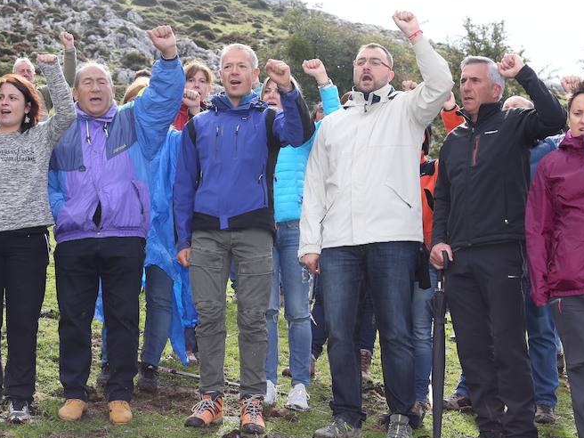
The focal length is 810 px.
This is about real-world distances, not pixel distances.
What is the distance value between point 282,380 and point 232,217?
8.51ft

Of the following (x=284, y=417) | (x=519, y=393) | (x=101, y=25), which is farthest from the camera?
(x=101, y=25)

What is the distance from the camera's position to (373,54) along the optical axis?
591cm

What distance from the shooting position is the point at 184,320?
25.8ft

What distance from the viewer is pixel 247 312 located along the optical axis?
19.4 feet

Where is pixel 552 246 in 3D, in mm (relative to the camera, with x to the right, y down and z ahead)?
(1699, 178, 5367)

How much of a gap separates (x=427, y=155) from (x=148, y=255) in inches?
101

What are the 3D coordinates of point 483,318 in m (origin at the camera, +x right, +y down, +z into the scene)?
(1.32, 0.68, 5.63)

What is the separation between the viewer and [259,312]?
593 cm

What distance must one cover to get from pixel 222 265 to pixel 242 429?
47.0 inches

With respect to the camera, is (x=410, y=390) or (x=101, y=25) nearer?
(x=410, y=390)

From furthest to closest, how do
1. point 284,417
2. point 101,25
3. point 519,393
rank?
point 101,25 → point 284,417 → point 519,393

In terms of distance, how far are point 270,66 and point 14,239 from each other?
2267 mm

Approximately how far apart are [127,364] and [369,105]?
2.62m

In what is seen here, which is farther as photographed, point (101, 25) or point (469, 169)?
point (101, 25)

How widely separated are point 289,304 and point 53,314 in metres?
3.90

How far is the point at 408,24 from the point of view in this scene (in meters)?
5.56

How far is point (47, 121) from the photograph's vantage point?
6170 millimetres

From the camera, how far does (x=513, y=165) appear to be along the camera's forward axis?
5.60 metres

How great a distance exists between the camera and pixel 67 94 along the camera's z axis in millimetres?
5990

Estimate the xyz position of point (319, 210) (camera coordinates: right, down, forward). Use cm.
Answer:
(20, -6, 597)

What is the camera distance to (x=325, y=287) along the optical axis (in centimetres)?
575
